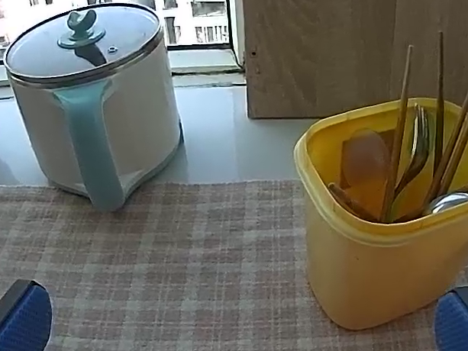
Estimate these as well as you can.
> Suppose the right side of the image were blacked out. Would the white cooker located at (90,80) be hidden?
No
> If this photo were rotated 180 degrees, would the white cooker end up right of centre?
Yes
